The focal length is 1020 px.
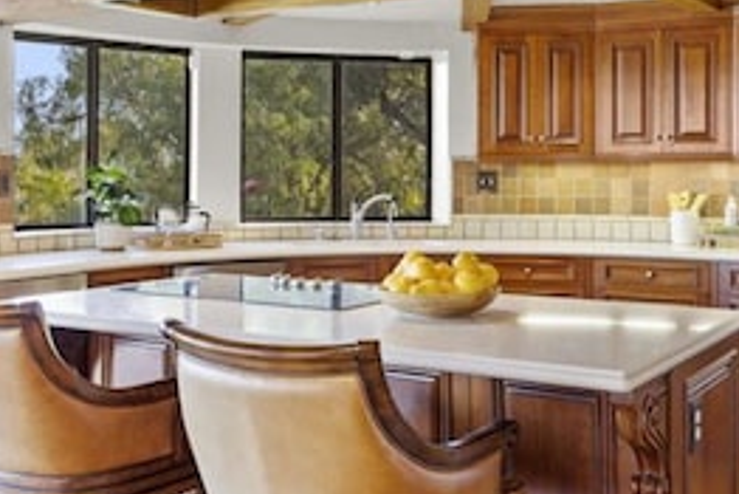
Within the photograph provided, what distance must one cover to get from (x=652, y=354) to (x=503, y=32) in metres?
3.76

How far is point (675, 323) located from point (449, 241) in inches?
129

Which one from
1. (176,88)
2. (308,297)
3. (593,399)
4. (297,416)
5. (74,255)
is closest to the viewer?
(297,416)

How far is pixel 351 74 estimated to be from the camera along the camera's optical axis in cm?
594

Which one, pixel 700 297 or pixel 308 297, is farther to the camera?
pixel 700 297

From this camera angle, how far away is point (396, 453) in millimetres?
1858

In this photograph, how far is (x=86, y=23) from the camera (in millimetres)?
4912

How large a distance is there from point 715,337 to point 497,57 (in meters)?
3.47

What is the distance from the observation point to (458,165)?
5959 mm

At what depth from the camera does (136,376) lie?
3117 mm

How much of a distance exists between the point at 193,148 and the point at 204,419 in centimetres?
372

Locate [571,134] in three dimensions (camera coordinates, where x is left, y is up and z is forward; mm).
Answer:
(-1129, 636, 5678)

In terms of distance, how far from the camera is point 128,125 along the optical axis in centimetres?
535

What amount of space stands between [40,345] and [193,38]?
3.38m

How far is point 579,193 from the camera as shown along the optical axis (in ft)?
19.5

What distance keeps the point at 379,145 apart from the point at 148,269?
1.90m

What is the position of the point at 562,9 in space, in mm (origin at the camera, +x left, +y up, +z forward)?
(-1078, 1323, 5606)

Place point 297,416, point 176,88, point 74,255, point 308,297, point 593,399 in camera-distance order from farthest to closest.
point 176,88, point 74,255, point 308,297, point 593,399, point 297,416

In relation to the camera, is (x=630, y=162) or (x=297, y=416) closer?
(x=297, y=416)

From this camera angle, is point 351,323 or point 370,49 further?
point 370,49

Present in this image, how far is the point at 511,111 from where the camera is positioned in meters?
5.74

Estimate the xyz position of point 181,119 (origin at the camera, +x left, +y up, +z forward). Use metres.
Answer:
(1.02, 0.70, 5.56)

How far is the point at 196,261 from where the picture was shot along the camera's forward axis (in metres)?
4.75
